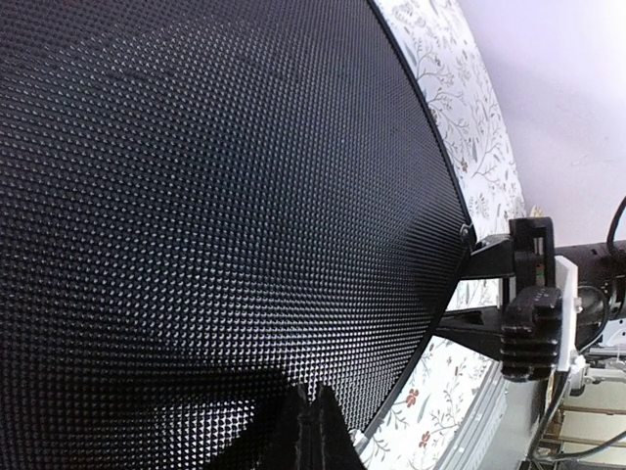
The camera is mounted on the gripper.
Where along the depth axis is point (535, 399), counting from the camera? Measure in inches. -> 23.6 in
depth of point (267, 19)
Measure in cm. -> 10.2 cm
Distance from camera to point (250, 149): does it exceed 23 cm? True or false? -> false
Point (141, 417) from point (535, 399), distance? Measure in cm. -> 86.7 cm
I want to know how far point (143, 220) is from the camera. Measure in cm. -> 7.3 cm
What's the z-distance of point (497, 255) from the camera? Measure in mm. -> 174 mm
